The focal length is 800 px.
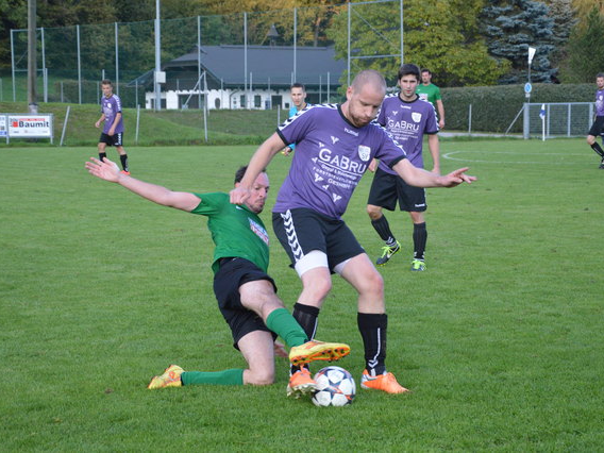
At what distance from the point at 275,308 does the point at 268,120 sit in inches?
1811

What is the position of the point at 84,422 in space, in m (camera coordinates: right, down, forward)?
(-1.23, 1.11, 4.53)

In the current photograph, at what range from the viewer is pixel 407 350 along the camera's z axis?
19.8ft

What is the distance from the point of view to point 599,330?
6.53m

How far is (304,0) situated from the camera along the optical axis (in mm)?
69063

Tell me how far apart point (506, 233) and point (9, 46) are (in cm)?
5814

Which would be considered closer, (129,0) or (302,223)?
(302,223)

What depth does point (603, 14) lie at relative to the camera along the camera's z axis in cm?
5312

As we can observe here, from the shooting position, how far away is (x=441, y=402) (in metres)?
4.83

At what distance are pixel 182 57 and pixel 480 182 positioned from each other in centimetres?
3852

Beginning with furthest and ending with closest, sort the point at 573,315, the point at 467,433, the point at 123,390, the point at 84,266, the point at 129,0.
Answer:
1. the point at 129,0
2. the point at 84,266
3. the point at 573,315
4. the point at 123,390
5. the point at 467,433

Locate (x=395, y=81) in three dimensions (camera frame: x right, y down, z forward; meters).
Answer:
(4.72, -7.36, 40.73)

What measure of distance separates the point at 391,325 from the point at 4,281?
429 cm

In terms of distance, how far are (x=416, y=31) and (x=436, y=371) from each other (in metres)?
53.5

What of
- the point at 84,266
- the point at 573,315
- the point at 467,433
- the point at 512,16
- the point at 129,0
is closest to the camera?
the point at 467,433

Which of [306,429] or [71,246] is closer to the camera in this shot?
[306,429]

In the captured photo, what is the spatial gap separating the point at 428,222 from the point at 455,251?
2778 mm

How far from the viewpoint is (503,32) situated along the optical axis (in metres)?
59.7

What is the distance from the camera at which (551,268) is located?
30.0 feet

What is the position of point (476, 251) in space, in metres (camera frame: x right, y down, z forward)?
(2.25, 0.32, 10.32)

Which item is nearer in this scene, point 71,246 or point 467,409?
point 467,409

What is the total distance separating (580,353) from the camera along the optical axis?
5866 mm

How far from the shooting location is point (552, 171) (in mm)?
21603
